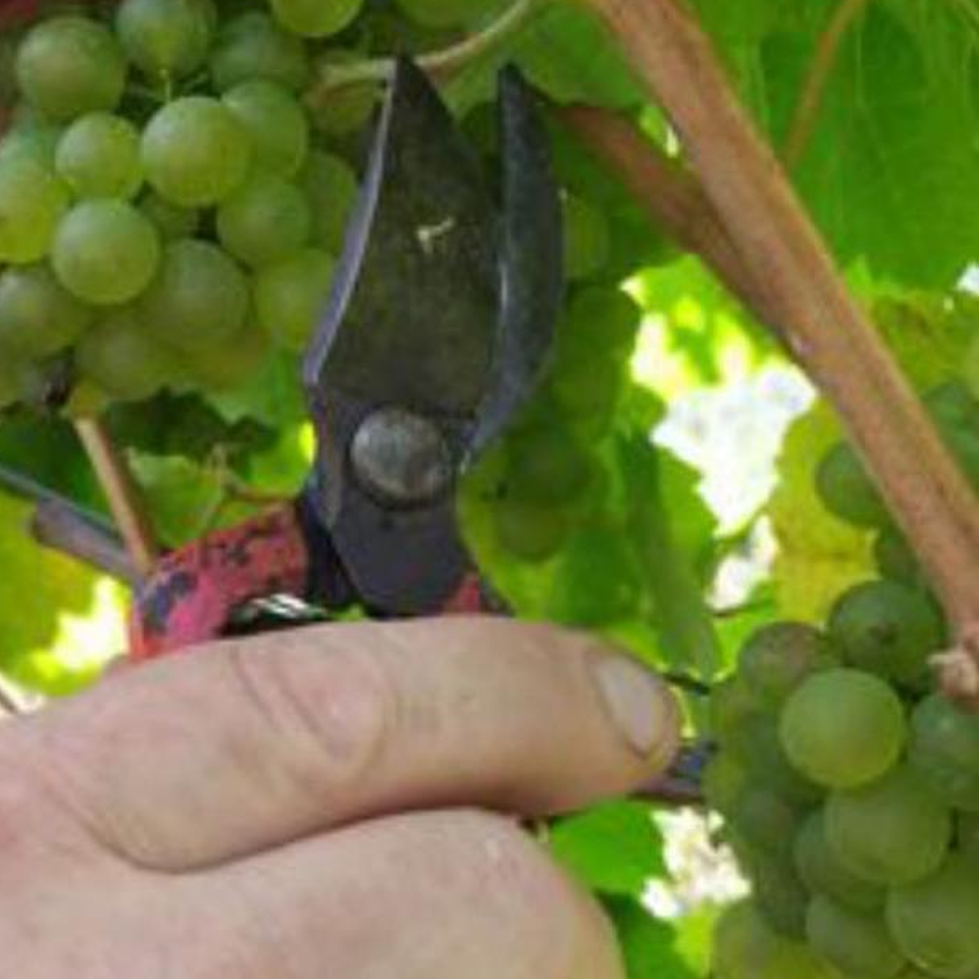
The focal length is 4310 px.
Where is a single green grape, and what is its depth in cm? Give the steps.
Pixel: (891, 831)
Endpoints: (827, 823), (951, 835)
Size in the image = sqrt((951 - 827)^2 + (835 - 823)^2) = 125 px
Real size: about 1.7 cm
Depth = focal length * real size / size in the image = 4310 * 1.7 / 125 = 58.6 cm
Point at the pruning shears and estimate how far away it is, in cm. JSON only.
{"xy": [397, 404], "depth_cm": 60.7}
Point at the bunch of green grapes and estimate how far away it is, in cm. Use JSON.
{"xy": [187, 147], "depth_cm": 61.6}
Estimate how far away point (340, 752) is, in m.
0.559
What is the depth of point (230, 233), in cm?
62.7
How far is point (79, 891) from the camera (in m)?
0.553
